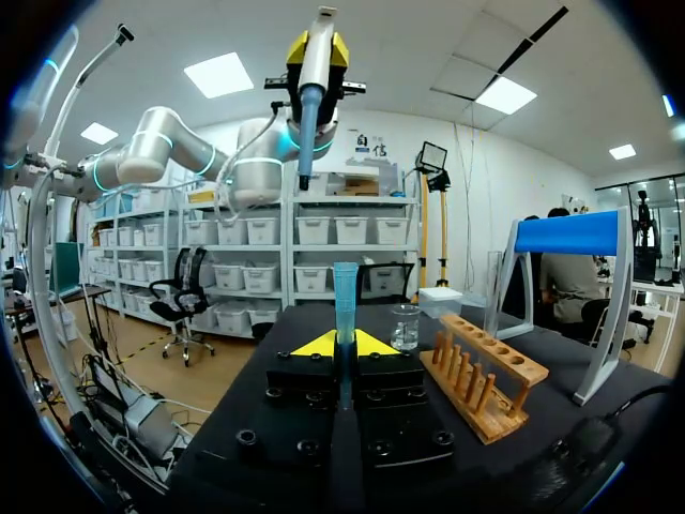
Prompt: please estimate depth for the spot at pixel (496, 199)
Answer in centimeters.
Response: 251.9

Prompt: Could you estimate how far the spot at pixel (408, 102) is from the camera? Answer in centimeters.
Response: 216.4

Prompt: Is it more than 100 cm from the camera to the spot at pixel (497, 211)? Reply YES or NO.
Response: YES

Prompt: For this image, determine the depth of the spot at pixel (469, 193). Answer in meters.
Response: 2.498

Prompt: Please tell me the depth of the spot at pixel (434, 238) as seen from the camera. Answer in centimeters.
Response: 246.7

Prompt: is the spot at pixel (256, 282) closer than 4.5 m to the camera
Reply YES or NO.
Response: YES

